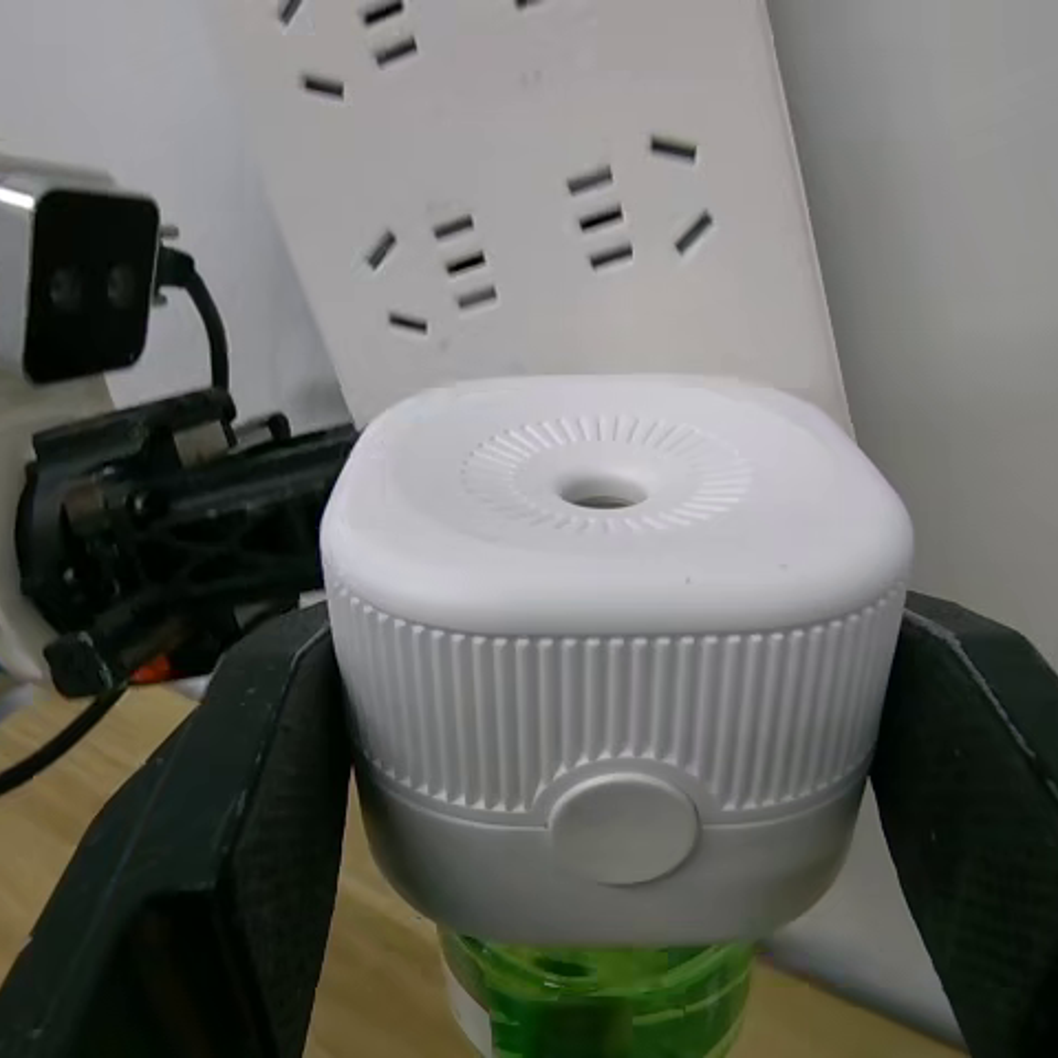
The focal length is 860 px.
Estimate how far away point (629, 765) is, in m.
0.071
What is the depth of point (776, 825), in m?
0.076
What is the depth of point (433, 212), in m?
0.139
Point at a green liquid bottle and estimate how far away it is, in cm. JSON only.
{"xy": [523, 1001], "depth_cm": 9.2}
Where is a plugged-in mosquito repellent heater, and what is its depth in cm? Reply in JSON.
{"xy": [618, 594], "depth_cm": 6.7}
